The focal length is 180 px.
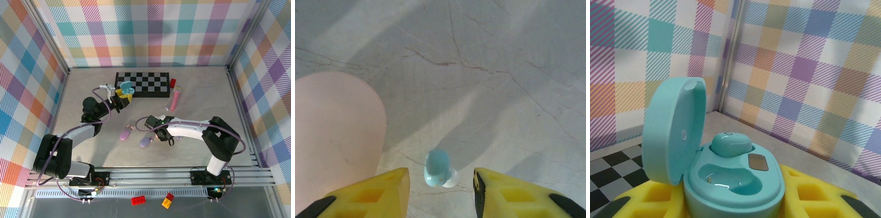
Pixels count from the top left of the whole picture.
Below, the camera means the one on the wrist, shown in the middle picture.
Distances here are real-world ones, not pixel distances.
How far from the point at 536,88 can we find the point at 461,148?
71 mm

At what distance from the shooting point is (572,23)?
0.13 metres

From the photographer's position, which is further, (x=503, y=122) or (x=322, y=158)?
(x=503, y=122)

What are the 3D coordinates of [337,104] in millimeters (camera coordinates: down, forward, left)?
(-3, 87, 50)

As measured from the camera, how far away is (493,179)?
0.249ft

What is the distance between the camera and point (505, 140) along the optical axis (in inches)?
5.03

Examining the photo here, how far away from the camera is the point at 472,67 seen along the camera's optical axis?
0.11m

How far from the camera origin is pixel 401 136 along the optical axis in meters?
0.10

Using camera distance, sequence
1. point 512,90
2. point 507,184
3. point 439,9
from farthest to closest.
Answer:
point 512,90 → point 439,9 → point 507,184

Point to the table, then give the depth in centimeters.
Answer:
(499, 68), 11.7 centimeters

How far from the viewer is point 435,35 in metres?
0.10

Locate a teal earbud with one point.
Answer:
(438,169)

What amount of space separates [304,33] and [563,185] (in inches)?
8.43

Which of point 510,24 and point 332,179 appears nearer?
point 332,179

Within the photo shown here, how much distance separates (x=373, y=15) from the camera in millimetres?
88

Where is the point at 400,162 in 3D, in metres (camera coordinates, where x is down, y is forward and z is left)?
(0.031, 0.105, 0.022)

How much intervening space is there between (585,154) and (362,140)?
0.610ft

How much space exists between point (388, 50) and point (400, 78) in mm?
16

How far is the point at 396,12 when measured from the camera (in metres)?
0.09
